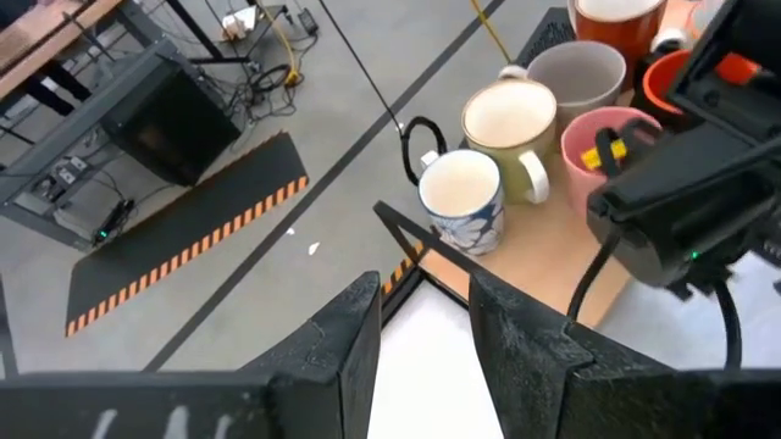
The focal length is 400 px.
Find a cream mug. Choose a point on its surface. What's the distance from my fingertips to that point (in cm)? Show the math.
Where the fingertips would meet: at (430, 292), depth ~ 11.0 cm
Cream mug: at (508, 116), depth ~ 40.2 cm
Ahead = object depth - fingertip depth = 40.2 - 11.0 = 29.2 cm
Right of the fingertips ~ 10.7 cm
Down from the fingertips ~ -12.8 cm
Total distance = sqrt(ahead**2 + right**2 + down**2) = sqrt(29.2**2 + 10.7**2 + (-12.8)**2) = 33.6 cm
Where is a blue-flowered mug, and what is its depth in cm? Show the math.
Location: (459, 187)
Edge pixels: (423, 205), (502, 201)
Size in pixels = sqrt((502 - 423)**2 + (205 - 201)**2) = 79 px
Actual size ~ 7.7 cm
Depth = focal length * actual size / size in pixels = 400 * 7.7 / 79 = 39.0 cm
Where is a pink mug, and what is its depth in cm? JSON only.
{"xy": [608, 116], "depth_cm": 38.7}
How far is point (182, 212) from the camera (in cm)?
218.1
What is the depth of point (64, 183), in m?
2.261
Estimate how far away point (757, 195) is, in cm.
18.5
